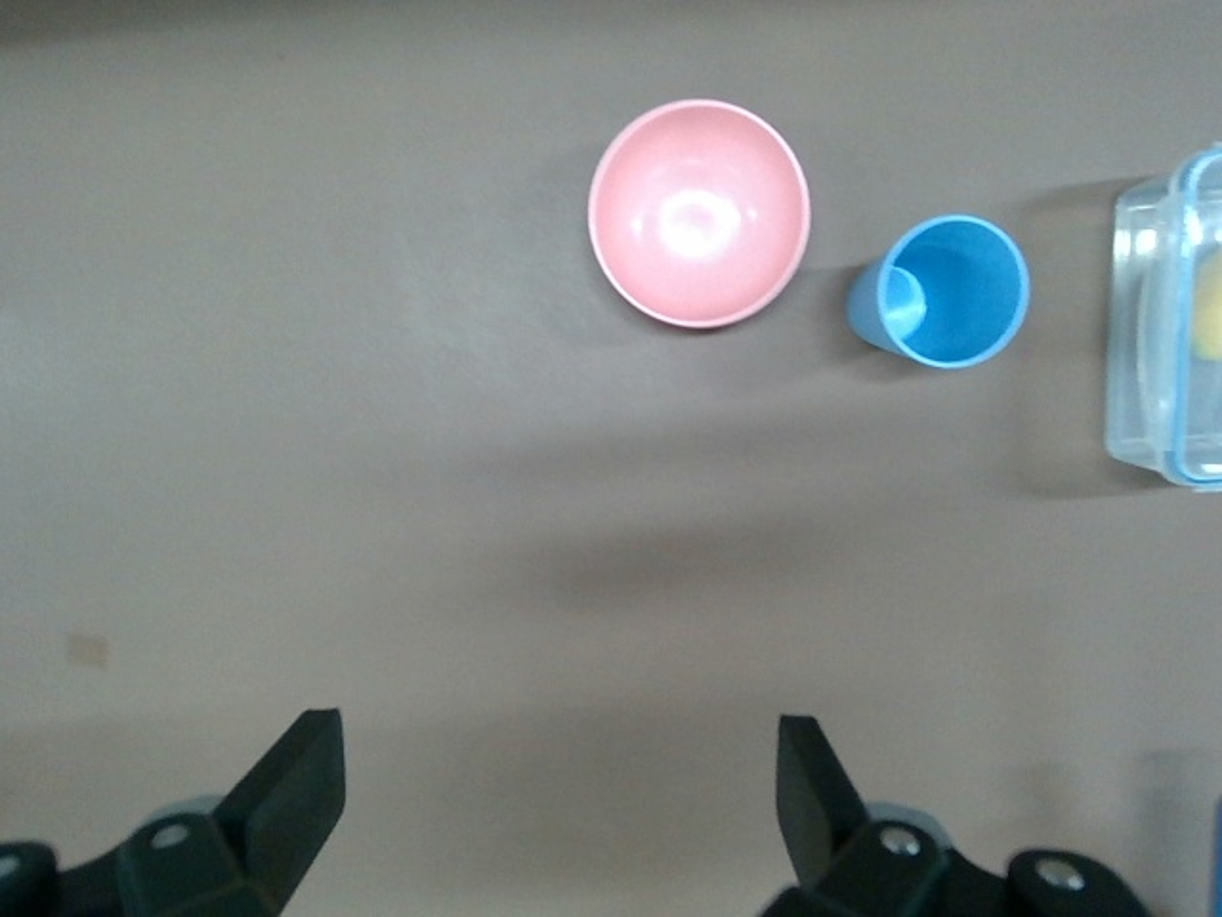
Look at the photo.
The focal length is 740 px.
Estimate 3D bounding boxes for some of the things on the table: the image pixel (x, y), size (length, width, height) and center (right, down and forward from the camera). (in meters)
blue plastic cup: [953, 291]; [0.084, 0.083, 0.098]; [0.193, -0.100, 0.462] m
pink bowl: [699, 209]; [0.136, 0.132, 0.044]; [0.055, -0.155, 0.482] m

